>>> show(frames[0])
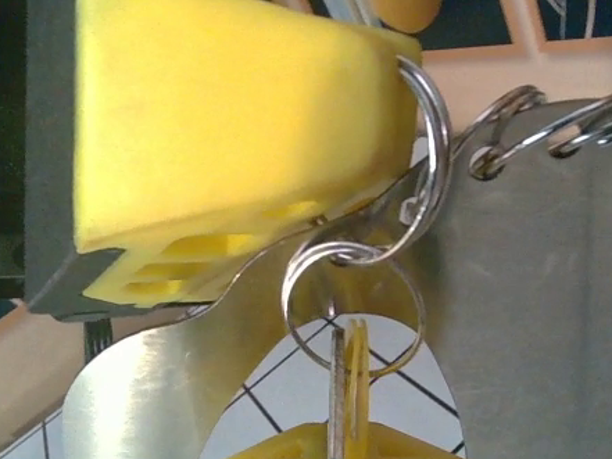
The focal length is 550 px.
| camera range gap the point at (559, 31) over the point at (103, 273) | 44.1 centimetres |
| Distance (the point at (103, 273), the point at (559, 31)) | 55.0 centimetres |
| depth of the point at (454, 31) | 63.3 centimetres |
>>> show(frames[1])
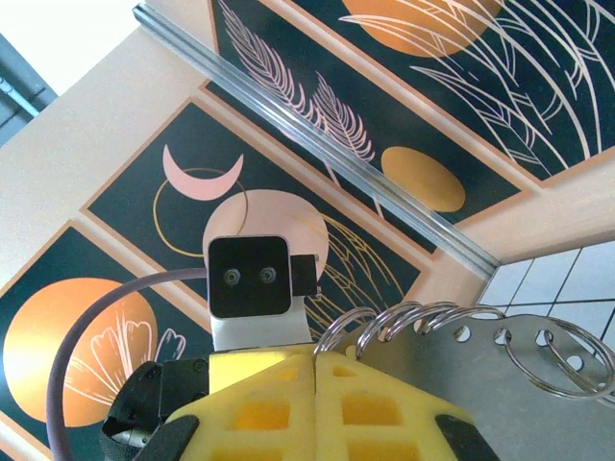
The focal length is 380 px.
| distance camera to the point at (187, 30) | 80.1 centimetres |
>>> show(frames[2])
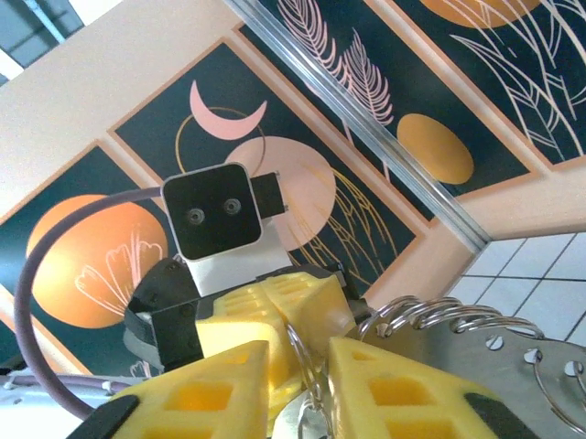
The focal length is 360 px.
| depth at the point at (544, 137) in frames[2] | 51.2 centimetres |
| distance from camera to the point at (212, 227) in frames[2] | 17.5 centimetres |
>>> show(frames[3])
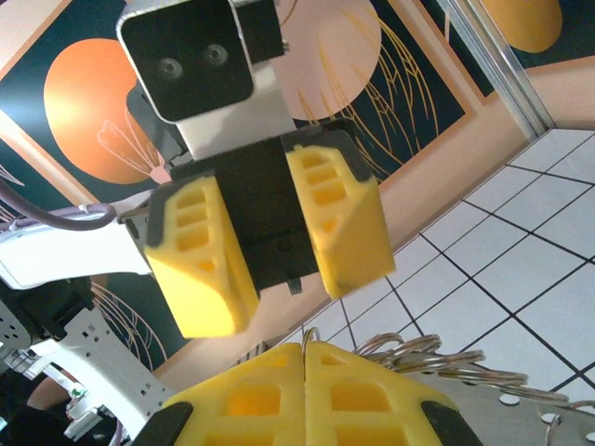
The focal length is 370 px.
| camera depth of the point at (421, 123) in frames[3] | 71.0 centimetres |
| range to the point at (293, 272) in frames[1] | 20.2 centimetres |
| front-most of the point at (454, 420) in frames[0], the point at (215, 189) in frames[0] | the point at (215, 189) in frames[0] |
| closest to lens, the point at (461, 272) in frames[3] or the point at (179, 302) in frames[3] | the point at (179, 302) in frames[3] |
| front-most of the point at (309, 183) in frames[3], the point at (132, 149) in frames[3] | the point at (309, 183) in frames[3] |
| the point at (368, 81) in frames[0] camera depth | 5.8 centimetres |
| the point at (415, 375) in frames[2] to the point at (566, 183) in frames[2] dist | 61.6 centimetres |
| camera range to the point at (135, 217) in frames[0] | 6.1 centimetres |
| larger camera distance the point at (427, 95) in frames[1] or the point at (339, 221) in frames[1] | the point at (339, 221) in frames[1] |
